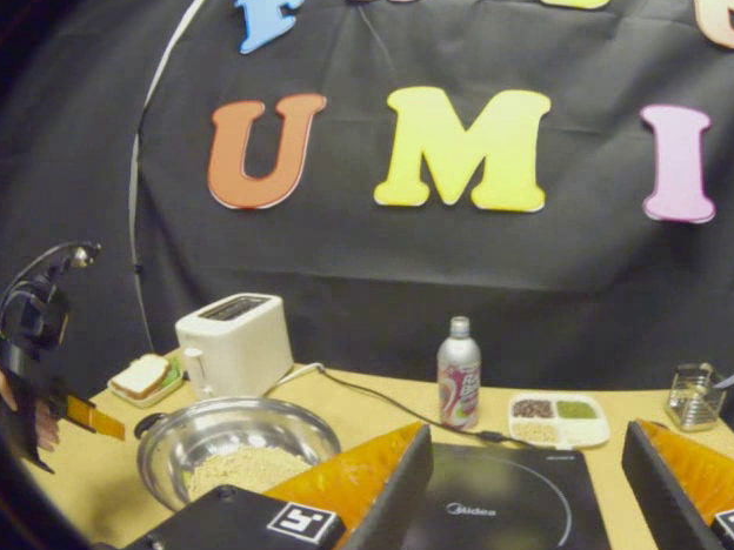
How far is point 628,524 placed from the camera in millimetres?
260

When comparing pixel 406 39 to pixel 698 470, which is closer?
pixel 698 470

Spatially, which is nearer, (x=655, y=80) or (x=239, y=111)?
(x=655, y=80)

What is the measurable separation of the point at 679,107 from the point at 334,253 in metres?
0.873

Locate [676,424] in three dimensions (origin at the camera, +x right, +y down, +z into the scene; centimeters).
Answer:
(47.0, 28.9, 41.0)

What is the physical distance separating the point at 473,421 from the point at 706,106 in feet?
3.013

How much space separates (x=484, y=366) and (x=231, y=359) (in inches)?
21.08

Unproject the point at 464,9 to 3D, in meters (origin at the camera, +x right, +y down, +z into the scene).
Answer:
(0.144, -0.742, 0.701)

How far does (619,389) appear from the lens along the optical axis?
26.82 inches

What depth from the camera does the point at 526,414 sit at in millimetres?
538

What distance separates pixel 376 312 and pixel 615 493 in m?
0.626

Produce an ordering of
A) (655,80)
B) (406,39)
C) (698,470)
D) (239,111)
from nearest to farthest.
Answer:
(698,470), (655,80), (406,39), (239,111)

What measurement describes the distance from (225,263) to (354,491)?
943 mm

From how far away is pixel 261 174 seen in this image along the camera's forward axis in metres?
0.889

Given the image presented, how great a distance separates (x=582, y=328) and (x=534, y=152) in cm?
44.9

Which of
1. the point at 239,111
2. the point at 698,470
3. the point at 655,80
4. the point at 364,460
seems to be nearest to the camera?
the point at 698,470

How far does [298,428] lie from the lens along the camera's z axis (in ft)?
1.697

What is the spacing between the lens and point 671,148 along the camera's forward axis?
56.8 cm

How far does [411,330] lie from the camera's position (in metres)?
0.828

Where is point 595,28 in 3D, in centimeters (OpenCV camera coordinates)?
(45.1, -69.1, 59.8)

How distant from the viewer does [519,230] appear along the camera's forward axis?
72.7 cm

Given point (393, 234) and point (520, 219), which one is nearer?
point (520, 219)

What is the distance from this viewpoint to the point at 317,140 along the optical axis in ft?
2.760
